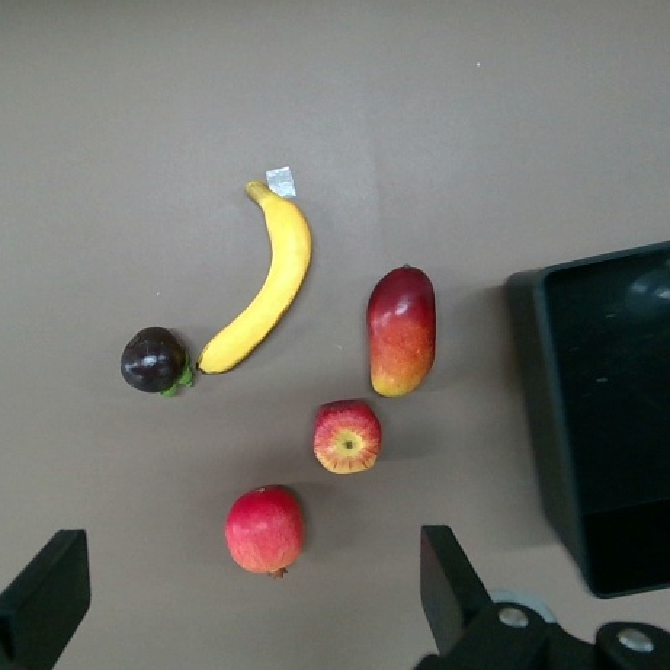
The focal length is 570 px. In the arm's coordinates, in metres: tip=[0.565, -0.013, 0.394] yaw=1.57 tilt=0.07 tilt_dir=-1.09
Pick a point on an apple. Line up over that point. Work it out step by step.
Apple: pixel (348, 435)
Spot straight below the gripper: (308, 341)
Offset right in the picture: about 0.036 m
Offset up in the picture: about -0.078 m
Picture right, in the arm's axes = (cos(yaw), sin(yaw)) = (cos(1.57), sin(1.57)) = (0.001, 1.000)
Picture up, in the arm's axes = (-sin(yaw), cos(yaw)) = (-1.000, 0.001)
Move = offset right * picture right + offset up * picture up = 0.036 * (0.001, 1.000) + (-0.078) * (-1.000, 0.001) = (0.078, 0.036) m
Target = tip + move = (0.565, -0.013) + (0.078, 0.036) = (0.643, 0.023) m
Length of the move = sqrt(0.078^2 + 0.036^2) = 0.086 m
Lined up before moving (within 0.02 m)? 0.086 >= 0.02, so no
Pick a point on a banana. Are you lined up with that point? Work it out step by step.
Banana: pixel (268, 278)
Spot straight below the gripper: (308, 341)
Offset right in the picture: about -0.039 m
Offset up in the picture: about 0.064 m
Picture right, in the arm's axes = (cos(yaw), sin(yaw)) = (cos(1.57), sin(1.57)) = (0.001, 1.000)
Picture up, in the arm's axes = (-sin(yaw), cos(yaw)) = (-1.000, 0.001)
Move = offset right * picture right + offset up * picture up = -0.039 * (0.001, 1.000) + 0.064 * (-1.000, 0.001) = (-0.064, -0.039) m
Target = tip + move = (0.565, -0.013) + (-0.064, -0.039) = (0.501, -0.052) m
Length of the move = sqrt((-0.064)^2 + (-0.039)^2) = 0.075 m
Lined up (within 0.02 m)? 0.075 >= 0.02, so no
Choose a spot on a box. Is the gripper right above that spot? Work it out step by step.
Box: pixel (529, 381)
Spot straight below the gripper: (308, 341)
Offset right in the picture: about 0.206 m
Offset up in the picture: about -0.036 m
Picture right, in the arm's axes = (cos(yaw), sin(yaw)) = (cos(1.57), sin(1.57)) = (0.001, 1.000)
Picture up, in the arm's axes = (-sin(yaw), cos(yaw)) = (-1.000, 0.001)
Move = offset right * picture right + offset up * picture up = 0.206 * (0.001, 1.000) + (-0.036) * (-1.000, 0.001) = (0.036, 0.206) m
Target = tip + move = (0.565, -0.013) + (0.036, 0.206) = (0.601, 0.193) m
Length of the move = sqrt(0.036^2 + 0.206^2) = 0.209 m
Lined up (within 0.02 m)? 0.209 >= 0.02, so no
